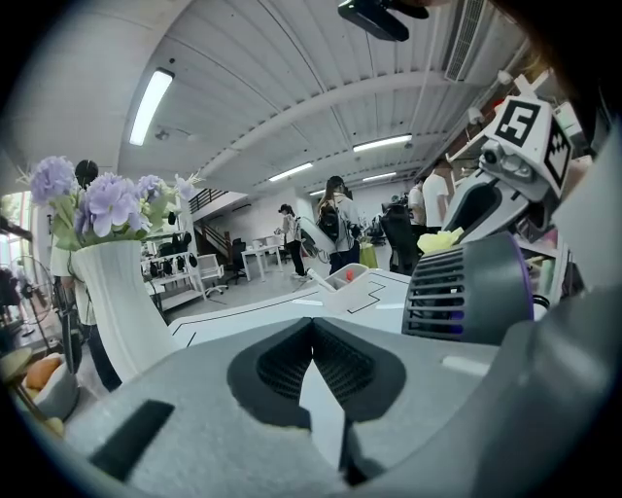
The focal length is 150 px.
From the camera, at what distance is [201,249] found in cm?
469.2

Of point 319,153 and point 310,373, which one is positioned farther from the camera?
point 319,153

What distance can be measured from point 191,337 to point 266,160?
12.739 ft

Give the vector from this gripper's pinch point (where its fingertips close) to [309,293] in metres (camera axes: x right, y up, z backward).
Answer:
(-0.015, -0.114, -0.384)

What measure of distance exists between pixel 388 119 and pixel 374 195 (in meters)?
3.037

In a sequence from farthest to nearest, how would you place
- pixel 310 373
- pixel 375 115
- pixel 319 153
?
pixel 319 153, pixel 375 115, pixel 310 373

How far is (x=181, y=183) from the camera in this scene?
0.138m

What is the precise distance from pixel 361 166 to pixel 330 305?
5381 millimetres

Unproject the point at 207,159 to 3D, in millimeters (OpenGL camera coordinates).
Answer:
(-2255, 1866, -2517)

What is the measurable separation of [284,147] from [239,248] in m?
2.725

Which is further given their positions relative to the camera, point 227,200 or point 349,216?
point 227,200

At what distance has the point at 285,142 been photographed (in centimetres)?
271.6

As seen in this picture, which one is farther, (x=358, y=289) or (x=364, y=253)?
(x=364, y=253)

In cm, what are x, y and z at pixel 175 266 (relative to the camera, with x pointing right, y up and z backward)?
(-260.2, -42.0, -219.5)

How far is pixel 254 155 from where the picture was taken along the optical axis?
2.910m

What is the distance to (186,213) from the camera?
2636 millimetres

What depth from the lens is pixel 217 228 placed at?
507.5 centimetres

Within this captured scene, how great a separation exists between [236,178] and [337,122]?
10.086ft

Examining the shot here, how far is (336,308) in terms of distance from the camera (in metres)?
0.344

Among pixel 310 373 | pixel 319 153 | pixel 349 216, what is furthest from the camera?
pixel 319 153

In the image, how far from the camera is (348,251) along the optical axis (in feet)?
4.687

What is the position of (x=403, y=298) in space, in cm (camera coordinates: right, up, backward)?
(24.3, -14.0, -33.8)

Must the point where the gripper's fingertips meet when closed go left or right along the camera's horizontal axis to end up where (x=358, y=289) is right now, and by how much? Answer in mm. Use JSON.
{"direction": "right", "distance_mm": 108}

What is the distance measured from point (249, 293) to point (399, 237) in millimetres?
2749

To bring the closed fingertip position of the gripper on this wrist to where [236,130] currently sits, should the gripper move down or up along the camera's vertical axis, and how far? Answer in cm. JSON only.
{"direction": "up", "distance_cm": 204.4}

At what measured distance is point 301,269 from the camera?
328.9 cm

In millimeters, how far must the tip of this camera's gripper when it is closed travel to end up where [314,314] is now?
282
